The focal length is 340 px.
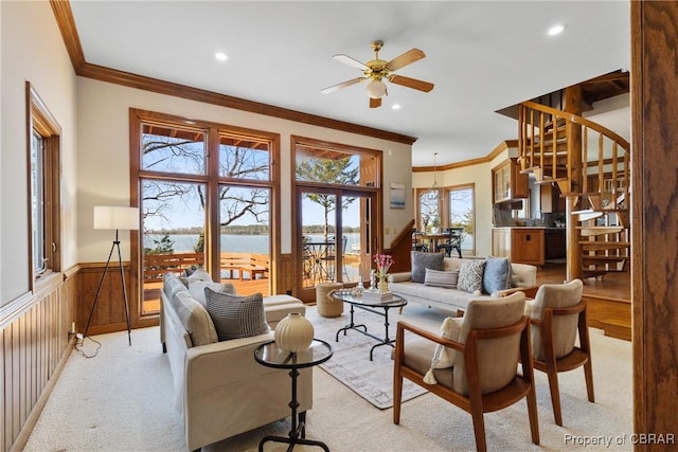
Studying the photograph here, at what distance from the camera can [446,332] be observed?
73.1 inches

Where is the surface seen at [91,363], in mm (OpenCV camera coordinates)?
(-2281, 1270, 3137)

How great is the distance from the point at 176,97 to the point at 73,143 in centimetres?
132

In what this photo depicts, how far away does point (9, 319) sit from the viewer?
1783 millimetres

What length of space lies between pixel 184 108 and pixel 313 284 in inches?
128

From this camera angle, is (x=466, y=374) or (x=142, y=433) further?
(x=142, y=433)

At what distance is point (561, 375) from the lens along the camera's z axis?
9.21 ft

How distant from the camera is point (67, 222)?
3.41 meters

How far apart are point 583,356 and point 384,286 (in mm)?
1888

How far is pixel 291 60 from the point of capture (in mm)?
3740

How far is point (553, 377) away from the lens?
212cm

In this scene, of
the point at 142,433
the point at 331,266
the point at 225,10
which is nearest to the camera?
the point at 142,433

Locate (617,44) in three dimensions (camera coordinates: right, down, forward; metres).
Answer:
(2.75, -1.79, 3.37)

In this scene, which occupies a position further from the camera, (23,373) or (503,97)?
(503,97)

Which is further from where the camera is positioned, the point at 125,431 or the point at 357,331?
the point at 357,331

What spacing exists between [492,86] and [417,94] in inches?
37.1

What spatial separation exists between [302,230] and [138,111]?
9.10ft

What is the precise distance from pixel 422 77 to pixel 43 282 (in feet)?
13.9

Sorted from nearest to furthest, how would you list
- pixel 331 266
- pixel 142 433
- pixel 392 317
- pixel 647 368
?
pixel 647 368 → pixel 142 433 → pixel 392 317 → pixel 331 266

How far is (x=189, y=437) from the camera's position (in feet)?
5.82

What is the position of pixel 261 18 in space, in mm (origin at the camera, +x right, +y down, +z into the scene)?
(-682, -1818, 2979)

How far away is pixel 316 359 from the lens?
1.86 metres

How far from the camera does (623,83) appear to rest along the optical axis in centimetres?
470
